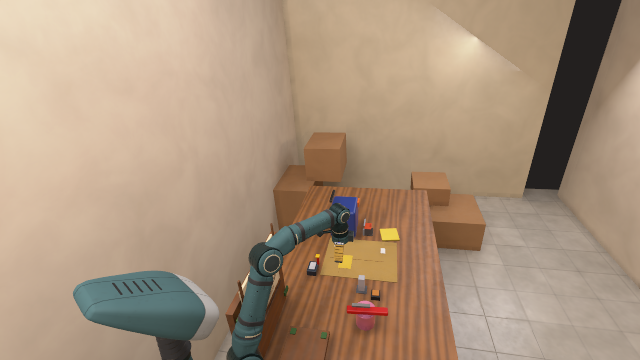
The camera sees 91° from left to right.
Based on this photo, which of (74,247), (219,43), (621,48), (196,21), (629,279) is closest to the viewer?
(74,247)

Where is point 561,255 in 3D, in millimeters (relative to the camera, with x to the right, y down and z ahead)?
(2271, 710, 2954)

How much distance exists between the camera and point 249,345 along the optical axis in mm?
1038

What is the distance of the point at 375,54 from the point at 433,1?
2.377 ft

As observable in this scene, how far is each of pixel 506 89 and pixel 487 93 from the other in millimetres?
183

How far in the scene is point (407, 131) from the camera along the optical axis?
3.75 m

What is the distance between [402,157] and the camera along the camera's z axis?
3.92 meters

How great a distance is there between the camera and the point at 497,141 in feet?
11.81

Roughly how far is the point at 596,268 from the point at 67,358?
12.363ft

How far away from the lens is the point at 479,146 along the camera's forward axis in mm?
3666

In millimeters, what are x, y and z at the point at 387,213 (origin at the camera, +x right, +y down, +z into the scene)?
(528, 262, 2455)

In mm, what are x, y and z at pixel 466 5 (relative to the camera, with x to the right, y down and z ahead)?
(1426, -1699, 3058)

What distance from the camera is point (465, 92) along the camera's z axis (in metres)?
3.42

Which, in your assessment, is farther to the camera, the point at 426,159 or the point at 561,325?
the point at 426,159

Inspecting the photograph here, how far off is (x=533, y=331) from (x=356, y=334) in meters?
1.61

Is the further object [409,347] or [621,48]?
[621,48]

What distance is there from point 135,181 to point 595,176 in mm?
4009

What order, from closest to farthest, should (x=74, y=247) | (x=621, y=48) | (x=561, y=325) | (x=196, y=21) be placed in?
1. (x=74, y=247)
2. (x=196, y=21)
3. (x=561, y=325)
4. (x=621, y=48)

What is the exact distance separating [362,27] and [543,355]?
10.611ft

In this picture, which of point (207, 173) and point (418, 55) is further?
point (418, 55)

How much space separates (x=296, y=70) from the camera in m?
3.68

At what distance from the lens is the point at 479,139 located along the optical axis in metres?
3.63

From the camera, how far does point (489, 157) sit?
370.2cm
